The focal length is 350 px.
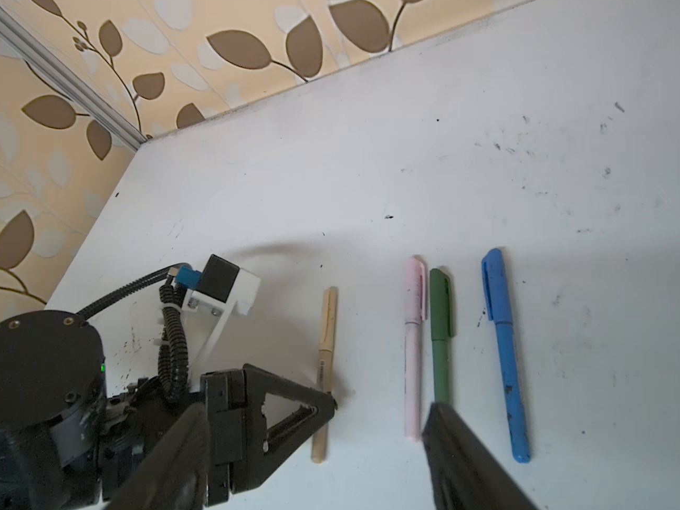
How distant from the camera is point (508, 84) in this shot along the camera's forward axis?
384 mm

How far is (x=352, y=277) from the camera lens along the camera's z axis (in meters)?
0.362

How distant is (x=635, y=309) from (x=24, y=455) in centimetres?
34.8

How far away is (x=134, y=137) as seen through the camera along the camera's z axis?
83.7 centimetres

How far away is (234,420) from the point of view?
0.729 ft

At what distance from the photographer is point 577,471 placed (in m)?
0.229

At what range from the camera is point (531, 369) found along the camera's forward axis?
0.261 meters

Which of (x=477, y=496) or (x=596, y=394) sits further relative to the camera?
(x=596, y=394)

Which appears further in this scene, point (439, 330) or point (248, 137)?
point (248, 137)

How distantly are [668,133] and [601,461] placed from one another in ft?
0.780

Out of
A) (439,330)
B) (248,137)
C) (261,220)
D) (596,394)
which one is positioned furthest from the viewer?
(248,137)

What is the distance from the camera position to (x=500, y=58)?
1.337ft

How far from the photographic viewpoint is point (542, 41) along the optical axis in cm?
39.0

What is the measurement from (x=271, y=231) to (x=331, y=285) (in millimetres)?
127

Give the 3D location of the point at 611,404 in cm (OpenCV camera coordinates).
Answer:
(16.4, 8.4, 23.5)

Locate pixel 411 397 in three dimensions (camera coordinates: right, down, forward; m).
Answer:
(0.053, 0.100, 0.282)

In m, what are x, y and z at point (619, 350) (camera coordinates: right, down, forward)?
(0.177, 0.056, 0.244)

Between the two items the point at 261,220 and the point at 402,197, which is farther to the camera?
the point at 261,220

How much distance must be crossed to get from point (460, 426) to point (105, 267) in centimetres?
68.9

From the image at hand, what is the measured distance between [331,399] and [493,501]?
23.3cm

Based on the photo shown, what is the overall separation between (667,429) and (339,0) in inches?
21.77

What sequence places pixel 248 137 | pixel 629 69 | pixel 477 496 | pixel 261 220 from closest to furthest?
pixel 477 496 < pixel 629 69 < pixel 261 220 < pixel 248 137

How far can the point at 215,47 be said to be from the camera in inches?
23.39
